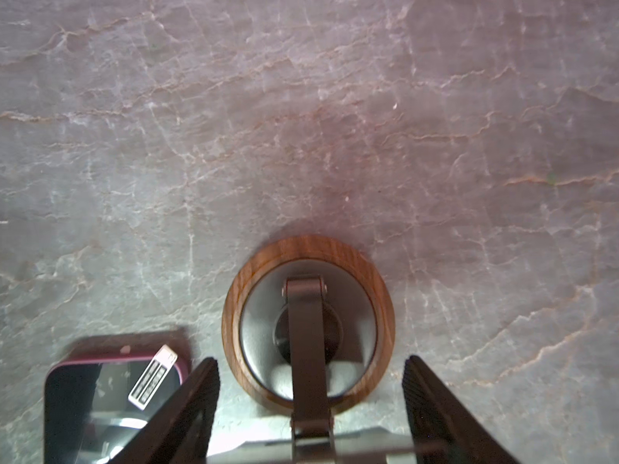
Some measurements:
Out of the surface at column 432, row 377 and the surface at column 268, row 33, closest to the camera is the surface at column 432, row 377.
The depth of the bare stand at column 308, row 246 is 6 inches.
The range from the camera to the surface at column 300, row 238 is 6 inches.
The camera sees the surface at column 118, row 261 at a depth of 6 inches.
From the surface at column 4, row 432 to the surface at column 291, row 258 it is 7 inches.
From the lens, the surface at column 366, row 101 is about 6 inches away.
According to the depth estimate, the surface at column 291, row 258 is 5 inches from the camera.
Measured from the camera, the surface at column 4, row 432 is 6 inches away.
